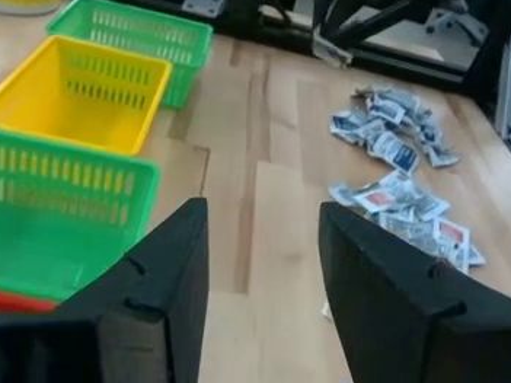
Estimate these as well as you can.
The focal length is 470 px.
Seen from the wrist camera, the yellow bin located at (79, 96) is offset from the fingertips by six inches to the left.
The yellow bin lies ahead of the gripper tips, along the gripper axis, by thirteen inches.
